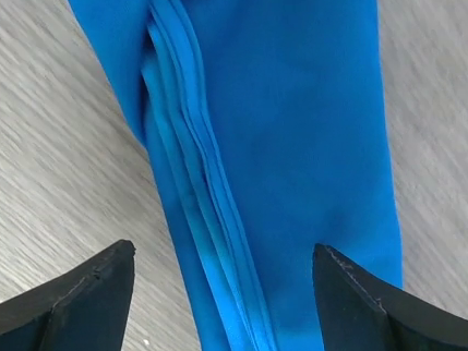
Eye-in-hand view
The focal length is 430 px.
the cloth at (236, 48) along-axis offset from the gripper tips (m): 0.036
L/R offset from the fingertips to the cloth (m): 0.005 to the right
